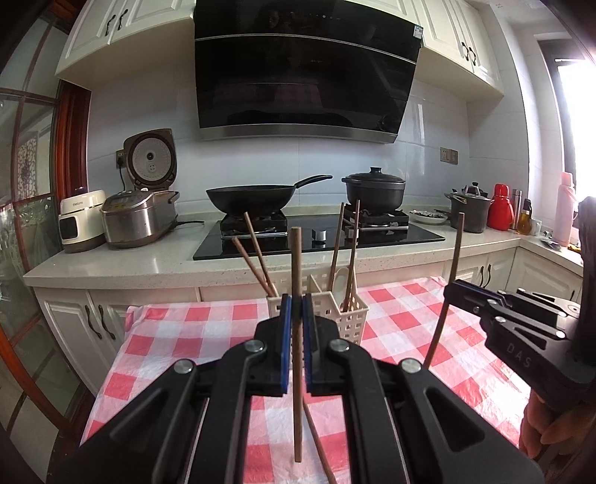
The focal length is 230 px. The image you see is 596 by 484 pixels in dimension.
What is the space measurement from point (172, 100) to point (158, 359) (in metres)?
1.091

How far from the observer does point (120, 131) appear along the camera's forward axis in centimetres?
81.0

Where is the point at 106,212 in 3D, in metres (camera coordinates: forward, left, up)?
(0.579, 0.651, 0.112)

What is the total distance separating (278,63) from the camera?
671 mm

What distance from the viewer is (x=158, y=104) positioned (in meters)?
0.816

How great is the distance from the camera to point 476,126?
1.060 m

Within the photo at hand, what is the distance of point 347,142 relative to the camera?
1.058 metres

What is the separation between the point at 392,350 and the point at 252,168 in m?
0.935

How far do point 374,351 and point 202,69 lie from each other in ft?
3.357

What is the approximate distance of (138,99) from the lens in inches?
30.52

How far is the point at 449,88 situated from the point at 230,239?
156.1 centimetres

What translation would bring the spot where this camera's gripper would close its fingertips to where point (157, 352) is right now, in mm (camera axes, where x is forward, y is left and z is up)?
(222, 273, -174)

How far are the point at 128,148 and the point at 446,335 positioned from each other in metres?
1.276

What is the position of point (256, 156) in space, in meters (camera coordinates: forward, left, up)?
(1.004, 0.189, 0.409)

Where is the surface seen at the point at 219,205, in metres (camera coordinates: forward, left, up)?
(0.711, 0.253, 0.129)

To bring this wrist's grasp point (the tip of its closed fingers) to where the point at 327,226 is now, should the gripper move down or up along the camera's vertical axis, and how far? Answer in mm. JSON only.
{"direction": "up", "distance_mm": 105}

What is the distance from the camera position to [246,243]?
0.669 metres

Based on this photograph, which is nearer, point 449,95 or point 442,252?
point 442,252

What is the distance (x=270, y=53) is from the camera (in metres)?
0.634

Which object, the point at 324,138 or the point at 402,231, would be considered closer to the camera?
the point at 402,231

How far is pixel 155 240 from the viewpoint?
0.718m

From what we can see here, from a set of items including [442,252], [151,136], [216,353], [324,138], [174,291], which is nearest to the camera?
[216,353]

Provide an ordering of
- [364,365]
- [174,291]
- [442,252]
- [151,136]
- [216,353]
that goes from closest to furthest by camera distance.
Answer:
[364,365] → [216,353] → [174,291] → [442,252] → [151,136]

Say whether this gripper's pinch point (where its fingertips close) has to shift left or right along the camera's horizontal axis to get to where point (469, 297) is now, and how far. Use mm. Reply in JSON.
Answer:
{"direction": "right", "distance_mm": 133}

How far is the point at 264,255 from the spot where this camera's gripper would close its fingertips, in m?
0.461

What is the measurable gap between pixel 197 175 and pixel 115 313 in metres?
0.715

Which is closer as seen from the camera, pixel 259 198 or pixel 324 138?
pixel 259 198
